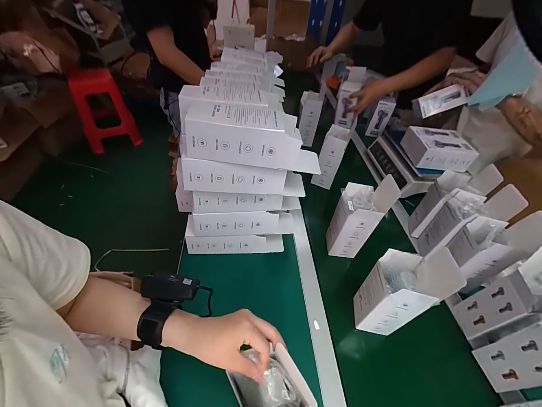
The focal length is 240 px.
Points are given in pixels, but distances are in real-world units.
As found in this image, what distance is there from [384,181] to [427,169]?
0.33 meters

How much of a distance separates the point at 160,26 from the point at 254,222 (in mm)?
767

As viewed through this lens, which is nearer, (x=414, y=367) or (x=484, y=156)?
(x=414, y=367)

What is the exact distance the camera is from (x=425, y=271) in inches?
16.60

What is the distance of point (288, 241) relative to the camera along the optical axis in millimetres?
625

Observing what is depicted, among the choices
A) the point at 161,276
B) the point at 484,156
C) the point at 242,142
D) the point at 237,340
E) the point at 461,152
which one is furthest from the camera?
the point at 484,156

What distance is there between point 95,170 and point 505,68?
7.338 feet

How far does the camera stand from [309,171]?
0.45m

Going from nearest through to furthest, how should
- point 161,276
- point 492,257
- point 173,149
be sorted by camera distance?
point 161,276
point 492,257
point 173,149

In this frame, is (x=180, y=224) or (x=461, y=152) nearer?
(x=461, y=152)

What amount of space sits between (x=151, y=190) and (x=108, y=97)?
2.584 ft

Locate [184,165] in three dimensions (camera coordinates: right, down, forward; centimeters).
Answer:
(-15.3, -6.7, 42.9)

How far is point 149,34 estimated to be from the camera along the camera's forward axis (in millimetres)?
874

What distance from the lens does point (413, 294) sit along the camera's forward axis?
0.39 m

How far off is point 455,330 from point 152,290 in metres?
0.65

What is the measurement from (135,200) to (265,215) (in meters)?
1.83

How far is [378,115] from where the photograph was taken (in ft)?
3.33

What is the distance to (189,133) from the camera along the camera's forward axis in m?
0.39

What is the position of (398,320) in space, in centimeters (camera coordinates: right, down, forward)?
(24.4, 22.3, 46.1)

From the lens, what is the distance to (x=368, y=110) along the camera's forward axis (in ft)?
3.80

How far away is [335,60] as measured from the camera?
4.322 feet

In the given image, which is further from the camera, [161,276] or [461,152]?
[461,152]

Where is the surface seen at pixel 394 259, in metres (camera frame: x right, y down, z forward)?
(0.227, 0.103, 0.443)
